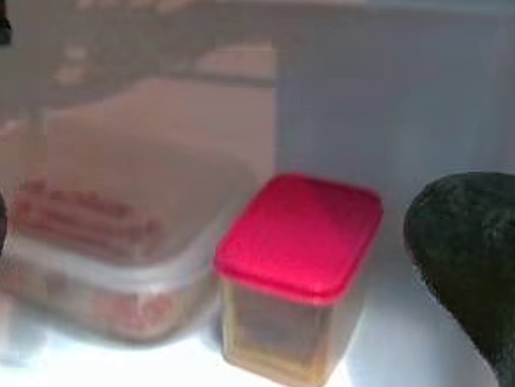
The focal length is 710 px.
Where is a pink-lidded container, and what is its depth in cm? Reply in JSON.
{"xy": [289, 260], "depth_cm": 31.4}
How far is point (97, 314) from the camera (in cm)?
37.3
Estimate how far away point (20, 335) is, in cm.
37.9
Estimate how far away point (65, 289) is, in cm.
38.2
